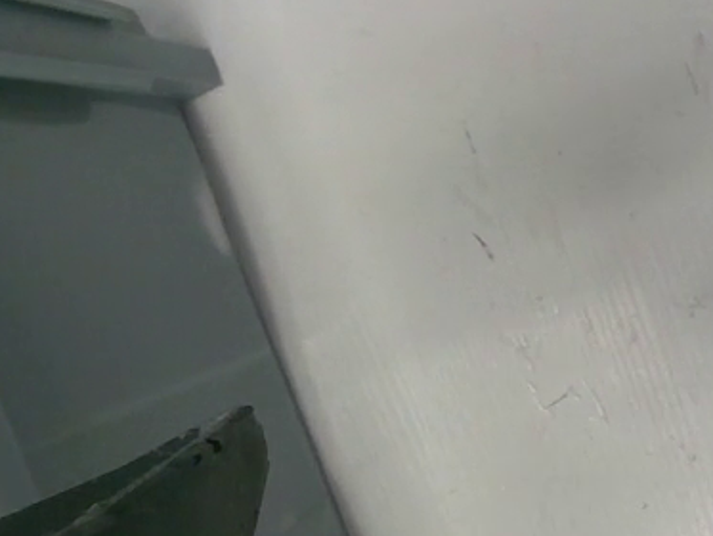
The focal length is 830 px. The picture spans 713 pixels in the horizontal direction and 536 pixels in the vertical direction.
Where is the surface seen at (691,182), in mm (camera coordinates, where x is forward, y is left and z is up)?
(288, -122, 32)

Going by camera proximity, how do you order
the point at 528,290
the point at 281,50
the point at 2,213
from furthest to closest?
the point at 281,50 > the point at 528,290 > the point at 2,213

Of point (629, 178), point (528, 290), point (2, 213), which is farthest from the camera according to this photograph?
point (528, 290)

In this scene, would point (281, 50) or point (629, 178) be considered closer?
point (629, 178)

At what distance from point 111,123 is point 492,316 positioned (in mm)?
159

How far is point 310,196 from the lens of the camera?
359 mm

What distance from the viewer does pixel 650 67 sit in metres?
0.290

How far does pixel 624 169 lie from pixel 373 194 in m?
0.103

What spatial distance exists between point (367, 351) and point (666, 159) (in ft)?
0.481

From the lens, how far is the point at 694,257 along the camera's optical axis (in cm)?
29.0

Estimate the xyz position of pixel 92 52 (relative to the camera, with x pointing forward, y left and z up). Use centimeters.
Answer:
(30.7, 8.7, 7.2)

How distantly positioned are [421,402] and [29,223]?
0.161 m

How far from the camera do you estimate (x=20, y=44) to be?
11.07 inches

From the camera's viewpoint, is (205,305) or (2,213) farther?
(205,305)

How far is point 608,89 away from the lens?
298 millimetres

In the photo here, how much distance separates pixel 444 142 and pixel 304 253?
3.10 inches

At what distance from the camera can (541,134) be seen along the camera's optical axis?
0.311 m

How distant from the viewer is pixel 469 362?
1.103 feet

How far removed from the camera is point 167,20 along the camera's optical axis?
37.8 cm

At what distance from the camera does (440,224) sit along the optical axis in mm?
334

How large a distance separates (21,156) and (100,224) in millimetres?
33

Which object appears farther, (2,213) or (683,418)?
(683,418)

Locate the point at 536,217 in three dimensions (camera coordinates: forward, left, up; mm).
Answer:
(316, -70, 20)
